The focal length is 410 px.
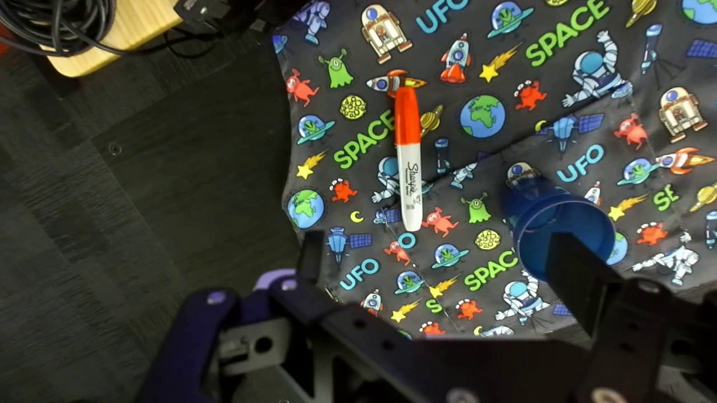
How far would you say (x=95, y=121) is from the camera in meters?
1.210

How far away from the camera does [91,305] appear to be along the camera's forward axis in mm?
1437

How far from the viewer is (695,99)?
0.362m

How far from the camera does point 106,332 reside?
1471 millimetres

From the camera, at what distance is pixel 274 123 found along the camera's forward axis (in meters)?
0.394

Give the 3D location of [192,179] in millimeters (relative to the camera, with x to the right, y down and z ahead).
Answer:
(-172, -23, 419)

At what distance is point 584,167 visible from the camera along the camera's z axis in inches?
14.93

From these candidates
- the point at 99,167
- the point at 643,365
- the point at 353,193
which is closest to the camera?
the point at 643,365

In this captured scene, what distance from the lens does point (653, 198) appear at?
0.390 metres

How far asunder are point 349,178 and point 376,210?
0.140 ft

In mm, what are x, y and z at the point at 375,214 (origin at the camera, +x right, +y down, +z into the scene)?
(14, 12, 416)

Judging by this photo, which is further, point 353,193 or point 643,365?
point 353,193

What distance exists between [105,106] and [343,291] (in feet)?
3.617

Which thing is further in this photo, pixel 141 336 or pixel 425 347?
pixel 141 336

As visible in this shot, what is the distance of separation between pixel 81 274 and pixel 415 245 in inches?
55.59

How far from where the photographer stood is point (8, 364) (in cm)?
155.0

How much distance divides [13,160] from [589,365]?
1.650 meters

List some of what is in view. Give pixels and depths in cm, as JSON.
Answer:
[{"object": "pen", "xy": [410, 184], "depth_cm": 38.7}, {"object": "dark cloth", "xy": [493, 179], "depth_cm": 39.2}]
